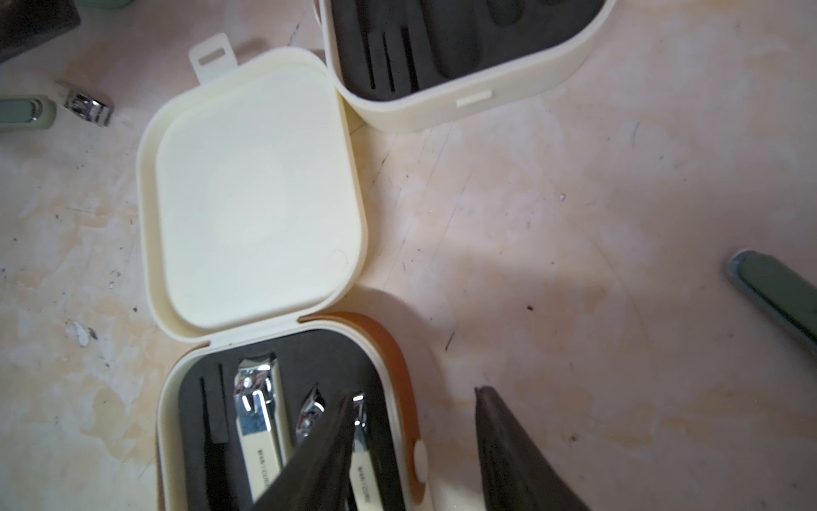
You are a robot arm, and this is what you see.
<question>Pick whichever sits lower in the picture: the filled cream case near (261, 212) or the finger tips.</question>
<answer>The finger tips</answer>
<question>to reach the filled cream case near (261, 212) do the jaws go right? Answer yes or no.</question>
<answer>No</answer>
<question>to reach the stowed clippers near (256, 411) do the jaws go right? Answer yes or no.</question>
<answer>No</answer>
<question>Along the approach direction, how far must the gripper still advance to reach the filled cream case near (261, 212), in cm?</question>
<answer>6.2</answer>
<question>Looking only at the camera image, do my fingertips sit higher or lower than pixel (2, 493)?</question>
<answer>Higher</answer>
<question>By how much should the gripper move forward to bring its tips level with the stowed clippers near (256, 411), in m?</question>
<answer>0.012</answer>
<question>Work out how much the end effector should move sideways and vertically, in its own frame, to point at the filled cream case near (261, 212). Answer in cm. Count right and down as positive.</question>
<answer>-6.9, -4.5</answer>
